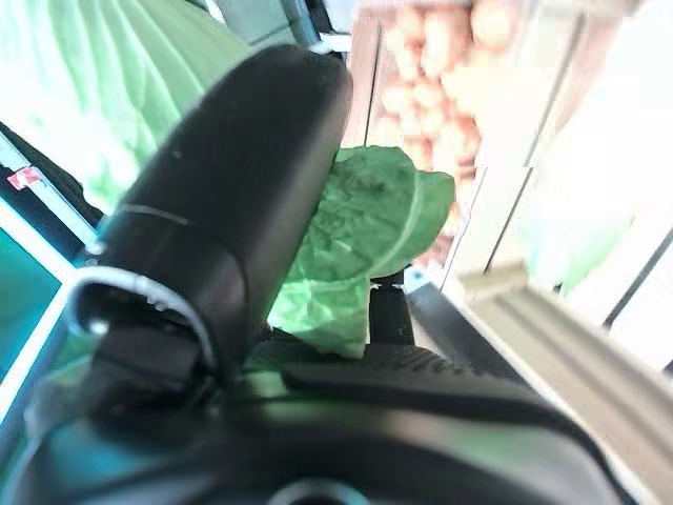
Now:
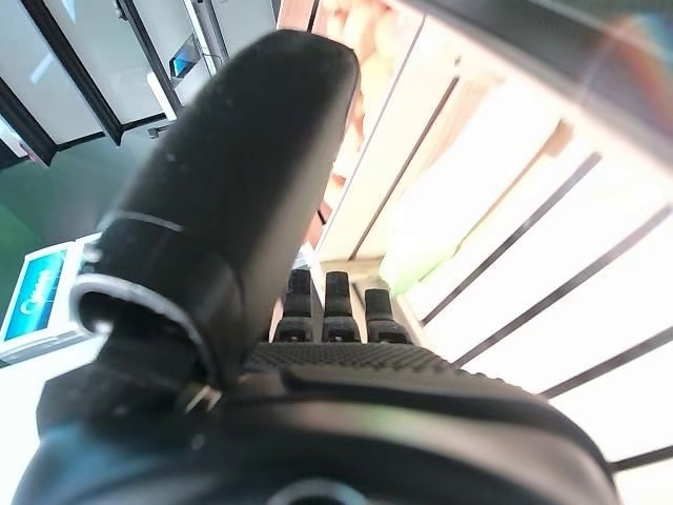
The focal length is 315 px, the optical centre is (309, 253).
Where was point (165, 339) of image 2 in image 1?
on the gripper
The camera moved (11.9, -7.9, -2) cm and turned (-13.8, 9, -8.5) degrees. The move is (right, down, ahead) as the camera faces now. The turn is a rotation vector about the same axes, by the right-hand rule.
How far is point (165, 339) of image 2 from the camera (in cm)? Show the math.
Match in image 1: it moves with the camera, so can't triangulate
Estimated depth: about 5.5 cm
